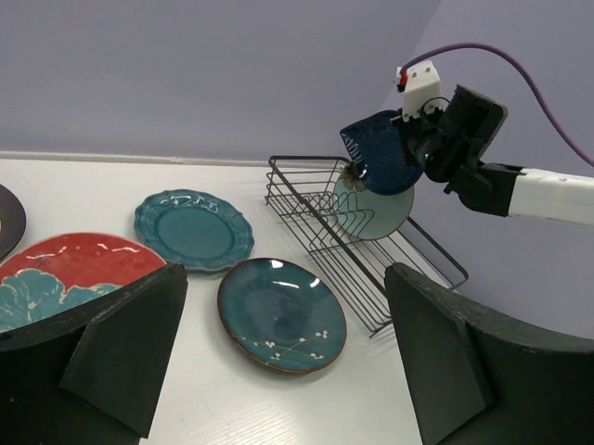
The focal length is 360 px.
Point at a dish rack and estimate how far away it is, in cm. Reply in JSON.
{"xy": [347, 269], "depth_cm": 74.1}
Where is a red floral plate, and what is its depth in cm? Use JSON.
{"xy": [58, 273], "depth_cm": 47.1}
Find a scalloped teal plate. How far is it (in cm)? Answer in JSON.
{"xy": [192, 227], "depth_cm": 64.3}
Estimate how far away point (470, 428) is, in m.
0.080
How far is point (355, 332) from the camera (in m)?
0.621
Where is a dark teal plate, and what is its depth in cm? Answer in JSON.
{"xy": [279, 312], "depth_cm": 57.8}
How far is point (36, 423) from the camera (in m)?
0.068
